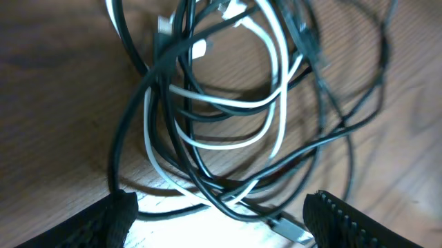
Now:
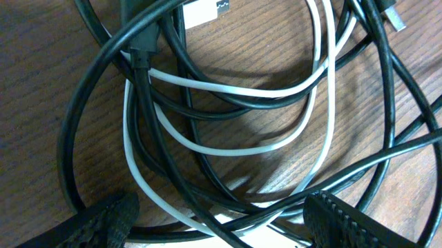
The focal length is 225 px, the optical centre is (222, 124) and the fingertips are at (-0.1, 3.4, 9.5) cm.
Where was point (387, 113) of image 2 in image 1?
[319, 122]
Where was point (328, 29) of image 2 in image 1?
[282, 62]
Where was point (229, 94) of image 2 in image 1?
[219, 104]
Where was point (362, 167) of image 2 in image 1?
[303, 149]
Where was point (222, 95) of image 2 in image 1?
[214, 104]
